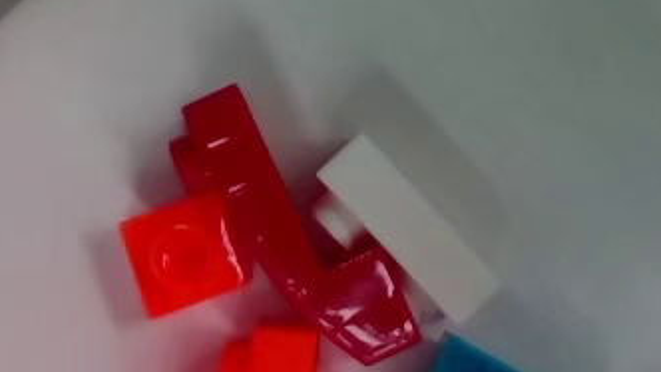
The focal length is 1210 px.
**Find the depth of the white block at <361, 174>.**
18 cm

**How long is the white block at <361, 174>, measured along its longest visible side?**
3 cm

